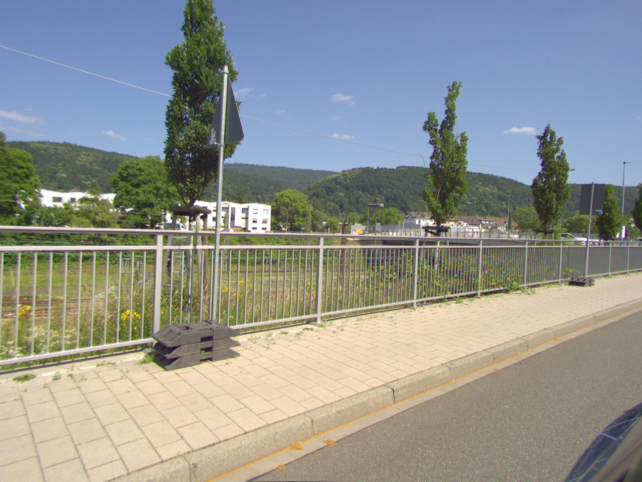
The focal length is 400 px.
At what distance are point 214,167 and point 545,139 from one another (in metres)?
14.2

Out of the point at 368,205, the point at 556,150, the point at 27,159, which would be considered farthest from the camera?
the point at 27,159

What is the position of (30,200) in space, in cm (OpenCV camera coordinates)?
(-5014, -670, 6526)

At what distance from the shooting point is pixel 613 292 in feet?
35.6

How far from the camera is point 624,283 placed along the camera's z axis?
13021mm

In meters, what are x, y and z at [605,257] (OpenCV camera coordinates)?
(10.34, 0.58, 15.34)

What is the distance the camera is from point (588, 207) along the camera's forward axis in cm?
1271

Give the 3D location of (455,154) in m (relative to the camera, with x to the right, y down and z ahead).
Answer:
(3.50, -2.18, 10.71)

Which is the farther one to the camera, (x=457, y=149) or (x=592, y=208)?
(x=592, y=208)

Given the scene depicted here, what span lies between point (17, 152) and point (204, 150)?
79380mm

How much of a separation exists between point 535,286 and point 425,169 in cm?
433

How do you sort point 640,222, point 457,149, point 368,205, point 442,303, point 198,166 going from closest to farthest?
point 198,166, point 442,303, point 457,149, point 640,222, point 368,205

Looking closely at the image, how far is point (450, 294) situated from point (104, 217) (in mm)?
72393

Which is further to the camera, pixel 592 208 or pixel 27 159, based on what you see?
pixel 27 159

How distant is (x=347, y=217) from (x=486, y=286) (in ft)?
100

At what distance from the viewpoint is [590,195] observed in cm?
1270

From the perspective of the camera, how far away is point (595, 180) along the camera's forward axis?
12519 mm

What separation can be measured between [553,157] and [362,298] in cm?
1148

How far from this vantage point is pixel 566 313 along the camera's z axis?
7.65 meters

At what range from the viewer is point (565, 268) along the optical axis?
12.8 metres

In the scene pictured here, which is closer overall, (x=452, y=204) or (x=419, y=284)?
(x=419, y=284)

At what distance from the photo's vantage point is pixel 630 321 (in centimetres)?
787

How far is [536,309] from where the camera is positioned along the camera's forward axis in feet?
26.2
